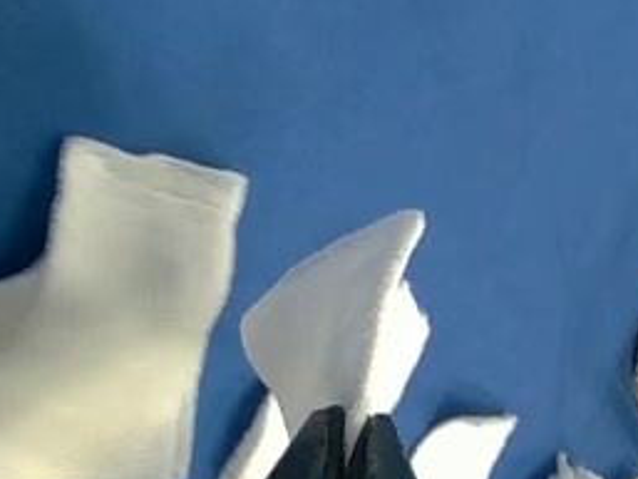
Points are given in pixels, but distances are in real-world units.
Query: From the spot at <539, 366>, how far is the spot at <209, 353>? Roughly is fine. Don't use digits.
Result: six inches
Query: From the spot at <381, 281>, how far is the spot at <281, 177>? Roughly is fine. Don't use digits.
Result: two inches
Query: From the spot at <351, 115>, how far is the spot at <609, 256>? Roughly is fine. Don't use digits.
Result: six inches
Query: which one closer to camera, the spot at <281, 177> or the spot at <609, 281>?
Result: the spot at <281, 177>
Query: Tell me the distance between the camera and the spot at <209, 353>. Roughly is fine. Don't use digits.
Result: eight inches
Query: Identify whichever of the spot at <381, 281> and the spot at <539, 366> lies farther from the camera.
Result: the spot at <539, 366>
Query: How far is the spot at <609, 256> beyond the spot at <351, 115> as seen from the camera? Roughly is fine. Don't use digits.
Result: five inches
